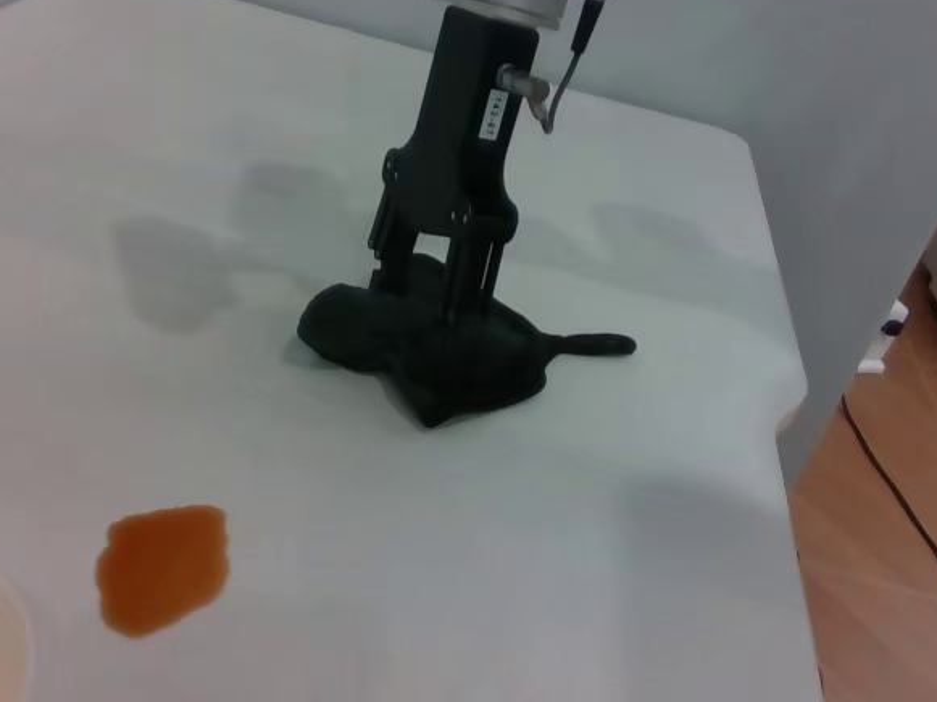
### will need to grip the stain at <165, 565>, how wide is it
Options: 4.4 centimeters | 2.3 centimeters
4.4 centimeters

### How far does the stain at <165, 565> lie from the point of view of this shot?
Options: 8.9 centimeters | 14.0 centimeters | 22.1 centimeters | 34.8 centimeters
34.8 centimeters

